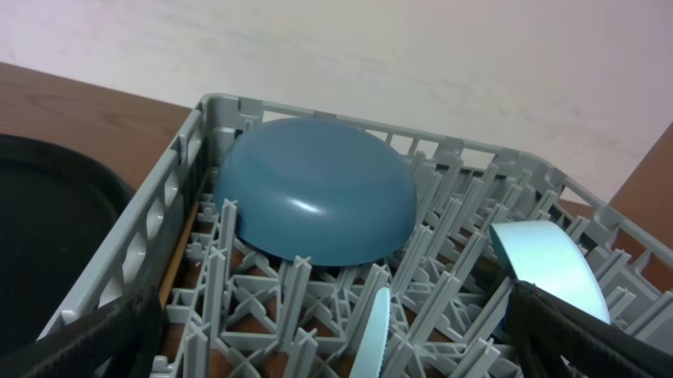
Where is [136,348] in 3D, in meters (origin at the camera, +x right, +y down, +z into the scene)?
(-0.044, 0.036, 0.076)

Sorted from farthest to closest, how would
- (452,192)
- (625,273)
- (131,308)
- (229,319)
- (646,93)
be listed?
(646,93)
(452,192)
(625,273)
(229,319)
(131,308)

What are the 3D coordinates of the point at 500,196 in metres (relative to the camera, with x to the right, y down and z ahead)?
(0.256, 0.014, 0.523)

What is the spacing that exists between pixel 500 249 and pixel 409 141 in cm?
26.8

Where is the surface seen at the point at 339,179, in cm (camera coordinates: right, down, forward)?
(0.5, -0.7, 28.4)

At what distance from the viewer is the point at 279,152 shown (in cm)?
30.2

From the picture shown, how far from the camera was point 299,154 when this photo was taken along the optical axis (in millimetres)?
305

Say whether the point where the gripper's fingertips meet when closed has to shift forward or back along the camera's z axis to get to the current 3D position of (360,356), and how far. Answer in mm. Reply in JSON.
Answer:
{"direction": "forward", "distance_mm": 103}

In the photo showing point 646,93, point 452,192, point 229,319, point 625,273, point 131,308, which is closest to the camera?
point 131,308

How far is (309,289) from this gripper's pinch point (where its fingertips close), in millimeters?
217

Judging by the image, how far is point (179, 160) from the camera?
0.305 metres

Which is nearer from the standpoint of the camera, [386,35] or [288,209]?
[288,209]

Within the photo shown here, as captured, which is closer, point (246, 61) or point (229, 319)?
point (229, 319)

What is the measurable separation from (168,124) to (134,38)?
0.516 feet

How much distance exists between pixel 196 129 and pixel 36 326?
207 mm

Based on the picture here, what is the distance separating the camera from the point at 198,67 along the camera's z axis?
56.7 centimetres

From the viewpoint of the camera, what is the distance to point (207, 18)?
52.9 cm

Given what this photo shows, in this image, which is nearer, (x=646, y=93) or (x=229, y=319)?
(x=229, y=319)

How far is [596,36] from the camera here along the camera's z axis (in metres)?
0.521

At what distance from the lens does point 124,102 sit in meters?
0.561

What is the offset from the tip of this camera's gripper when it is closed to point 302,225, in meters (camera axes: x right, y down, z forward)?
(-0.023, -0.007, 0.162)

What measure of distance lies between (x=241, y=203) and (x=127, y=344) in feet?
0.661

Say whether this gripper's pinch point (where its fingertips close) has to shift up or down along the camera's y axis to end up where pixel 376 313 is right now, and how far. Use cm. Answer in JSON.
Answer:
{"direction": "down", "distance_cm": 4.5}

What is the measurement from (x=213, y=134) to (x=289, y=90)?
0.196m

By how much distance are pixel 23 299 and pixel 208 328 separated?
13.7 cm

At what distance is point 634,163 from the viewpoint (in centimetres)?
61.5

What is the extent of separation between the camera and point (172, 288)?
26.2cm
